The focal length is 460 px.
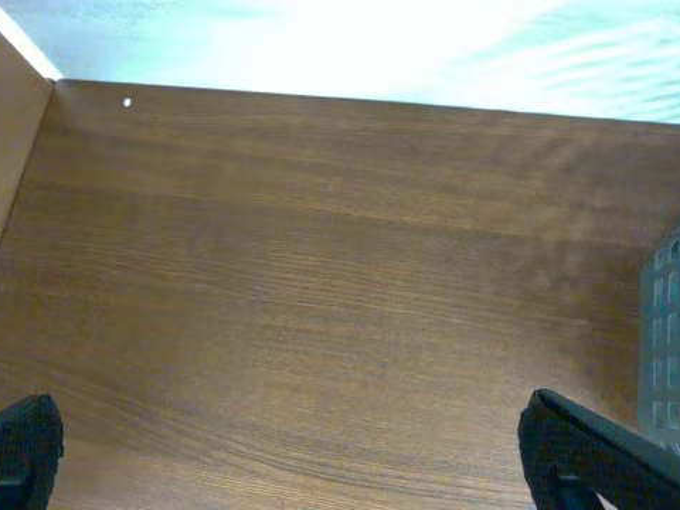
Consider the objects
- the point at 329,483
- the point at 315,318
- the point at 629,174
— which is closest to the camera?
the point at 329,483

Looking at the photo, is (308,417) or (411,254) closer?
(308,417)

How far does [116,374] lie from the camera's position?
46.3cm

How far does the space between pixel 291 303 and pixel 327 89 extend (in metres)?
0.26

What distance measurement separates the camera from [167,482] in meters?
0.43

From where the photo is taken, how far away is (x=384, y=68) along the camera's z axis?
50.1 centimetres

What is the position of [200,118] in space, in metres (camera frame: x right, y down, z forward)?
(-0.172, -0.168, 0.553)

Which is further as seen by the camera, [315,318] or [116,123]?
[116,123]

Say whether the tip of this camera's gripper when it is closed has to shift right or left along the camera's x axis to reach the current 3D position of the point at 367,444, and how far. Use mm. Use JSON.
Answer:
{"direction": "right", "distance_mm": 35}

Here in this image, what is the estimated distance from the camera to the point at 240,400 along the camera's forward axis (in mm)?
455

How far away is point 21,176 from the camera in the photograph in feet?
1.75

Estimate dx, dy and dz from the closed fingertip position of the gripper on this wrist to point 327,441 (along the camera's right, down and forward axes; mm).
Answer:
(-3, 146, 349)

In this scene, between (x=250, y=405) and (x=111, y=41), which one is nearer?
(x=250, y=405)

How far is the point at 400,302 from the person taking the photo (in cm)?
48.3

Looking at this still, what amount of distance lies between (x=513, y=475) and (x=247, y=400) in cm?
25.9

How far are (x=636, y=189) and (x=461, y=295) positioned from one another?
0.22 meters

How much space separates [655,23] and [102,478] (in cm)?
65.1

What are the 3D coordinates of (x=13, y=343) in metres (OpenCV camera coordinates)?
(-0.360, 0.098, 0.473)

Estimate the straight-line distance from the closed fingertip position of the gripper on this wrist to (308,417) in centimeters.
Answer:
37.7

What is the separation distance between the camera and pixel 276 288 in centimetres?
48.9

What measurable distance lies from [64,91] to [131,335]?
1.129 ft

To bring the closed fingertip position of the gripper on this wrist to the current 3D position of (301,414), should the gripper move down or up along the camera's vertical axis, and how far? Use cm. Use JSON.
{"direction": "down", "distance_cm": 12.3}

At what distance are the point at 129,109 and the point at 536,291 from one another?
51.9 centimetres

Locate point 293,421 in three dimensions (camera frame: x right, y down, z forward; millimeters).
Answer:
(-46, 164, 449)

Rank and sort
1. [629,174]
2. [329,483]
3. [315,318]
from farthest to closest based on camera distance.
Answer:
1. [629,174]
2. [315,318]
3. [329,483]

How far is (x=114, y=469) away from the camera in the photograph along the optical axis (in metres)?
0.44

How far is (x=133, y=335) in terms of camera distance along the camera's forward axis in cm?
47.5
